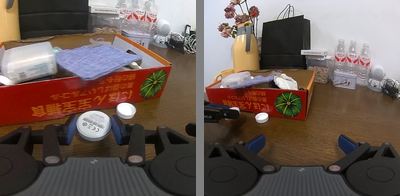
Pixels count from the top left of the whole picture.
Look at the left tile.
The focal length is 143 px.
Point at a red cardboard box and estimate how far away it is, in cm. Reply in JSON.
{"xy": [19, 106], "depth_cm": 16.4}
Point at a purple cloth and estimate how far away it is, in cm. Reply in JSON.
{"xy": [95, 61], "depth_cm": 19.2}
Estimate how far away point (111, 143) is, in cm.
17.2
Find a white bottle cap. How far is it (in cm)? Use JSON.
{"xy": [126, 111], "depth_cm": 21.3}
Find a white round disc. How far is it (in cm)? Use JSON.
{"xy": [93, 126], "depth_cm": 13.4}
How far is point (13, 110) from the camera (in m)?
0.165
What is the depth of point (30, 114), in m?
0.179
